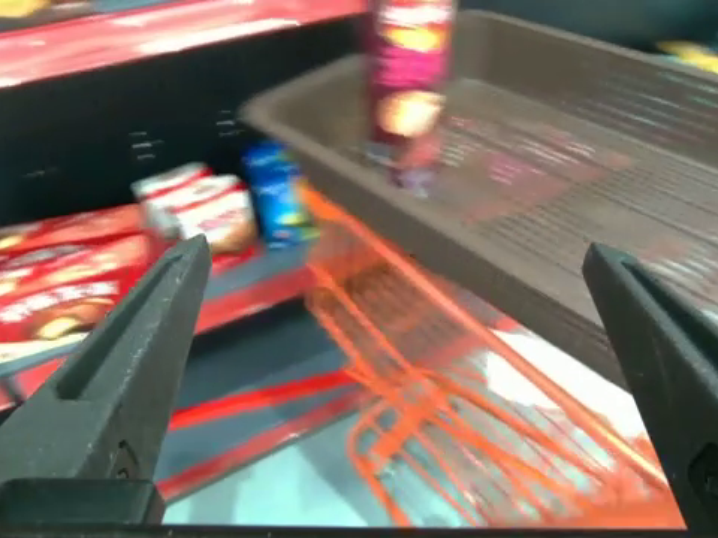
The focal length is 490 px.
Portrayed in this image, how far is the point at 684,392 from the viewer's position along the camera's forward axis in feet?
0.280

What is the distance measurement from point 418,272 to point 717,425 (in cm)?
32.6

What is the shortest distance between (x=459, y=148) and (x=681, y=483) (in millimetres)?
472

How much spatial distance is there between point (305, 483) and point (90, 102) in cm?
80.0

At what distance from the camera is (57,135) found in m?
0.693

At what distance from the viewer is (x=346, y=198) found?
41.5 centimetres

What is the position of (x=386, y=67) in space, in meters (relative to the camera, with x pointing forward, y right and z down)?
(0.386, 0.021, -0.158)

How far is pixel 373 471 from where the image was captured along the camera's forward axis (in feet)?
3.250

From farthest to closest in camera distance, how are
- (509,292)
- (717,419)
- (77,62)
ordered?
1. (77,62)
2. (509,292)
3. (717,419)

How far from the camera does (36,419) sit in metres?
0.072

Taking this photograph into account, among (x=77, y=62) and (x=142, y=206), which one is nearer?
(x=77, y=62)

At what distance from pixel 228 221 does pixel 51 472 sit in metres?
0.682

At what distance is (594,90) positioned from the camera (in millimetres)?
542

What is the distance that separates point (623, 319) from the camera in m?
0.107

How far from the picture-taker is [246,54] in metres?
0.725

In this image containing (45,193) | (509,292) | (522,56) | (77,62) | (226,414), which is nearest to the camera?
(509,292)

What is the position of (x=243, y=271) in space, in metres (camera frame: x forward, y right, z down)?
(0.768, -0.181, 0.004)

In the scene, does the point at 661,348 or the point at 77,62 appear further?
the point at 77,62

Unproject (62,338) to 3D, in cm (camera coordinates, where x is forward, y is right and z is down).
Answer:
(69.2, -41.7, 9.8)

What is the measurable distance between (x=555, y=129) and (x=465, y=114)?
0.100 meters

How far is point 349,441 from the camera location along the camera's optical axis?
1070mm

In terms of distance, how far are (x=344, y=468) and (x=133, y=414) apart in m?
1.037
